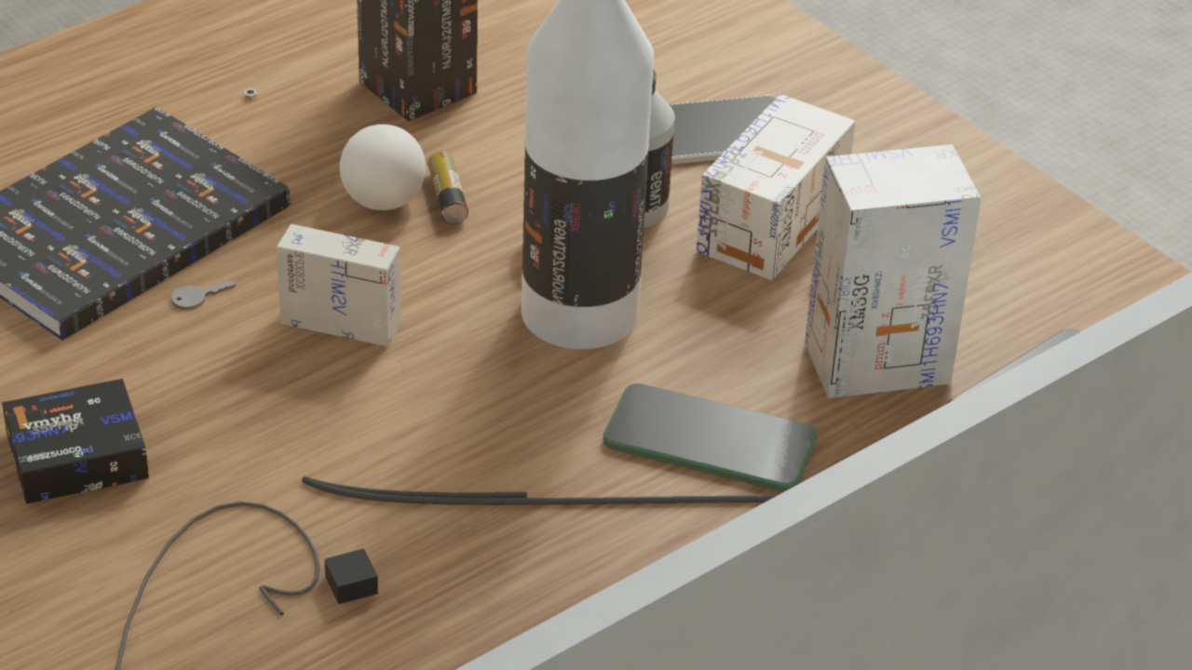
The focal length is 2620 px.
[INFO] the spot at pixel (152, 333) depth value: 6.3 ft
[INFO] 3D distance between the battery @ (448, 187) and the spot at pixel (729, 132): 0.8 ft
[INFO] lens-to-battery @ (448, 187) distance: 6.7 ft
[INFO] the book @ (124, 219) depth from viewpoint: 6.6 ft
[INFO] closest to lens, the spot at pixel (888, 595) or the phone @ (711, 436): the spot at pixel (888, 595)
